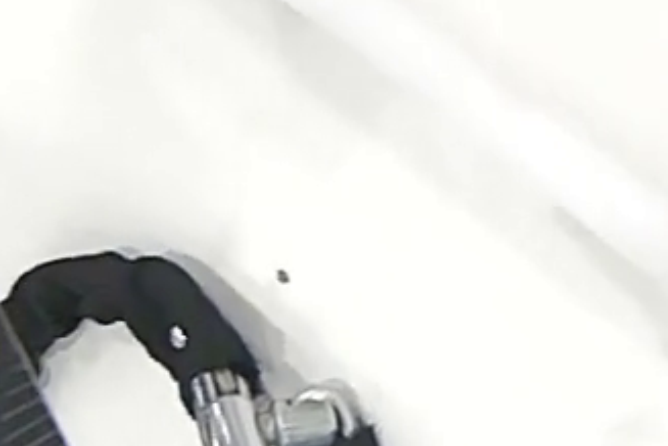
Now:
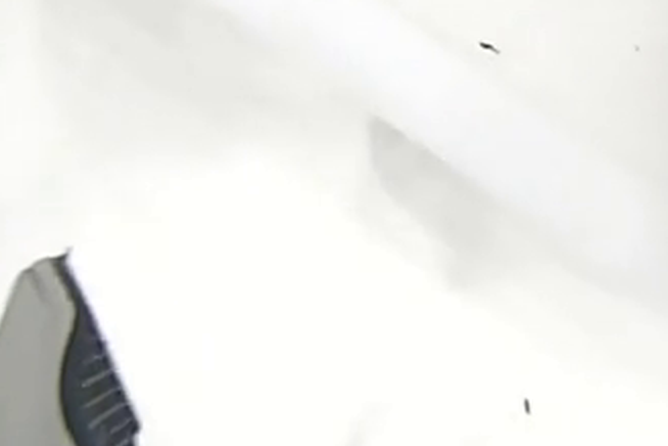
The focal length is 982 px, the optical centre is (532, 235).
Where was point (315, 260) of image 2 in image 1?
[545, 223]
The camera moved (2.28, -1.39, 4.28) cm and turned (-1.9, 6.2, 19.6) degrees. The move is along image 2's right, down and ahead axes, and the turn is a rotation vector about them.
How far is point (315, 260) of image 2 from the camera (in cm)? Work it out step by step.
Match in image 1: (545, 223)
Lens distortion: small
With the camera's turn undone = (545, 223) rotated by (1.9, -6.2, -19.6) degrees = (430, 205)
Parallax in x = 430 - 315 = 115 px
Pixels from centre = 430 - 532 = -102 px
Depth = (focal length * move right - pixels from centre * move ahead) / parallax = (982 * 2.28 - (-102) * 4.28) / 115 = (2238.96 - (-436.56)) / 115 = 2675.52 / 115 = 23.3 cm
